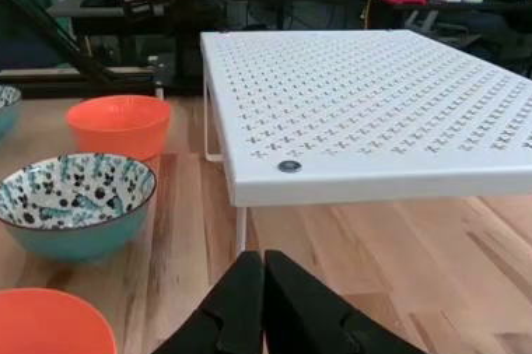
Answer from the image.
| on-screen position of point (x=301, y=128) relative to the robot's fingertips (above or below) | above |
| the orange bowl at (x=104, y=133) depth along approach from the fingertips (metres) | 0.37 |
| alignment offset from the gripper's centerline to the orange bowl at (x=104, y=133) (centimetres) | left 13, down 5 |
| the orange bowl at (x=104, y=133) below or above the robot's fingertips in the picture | above |
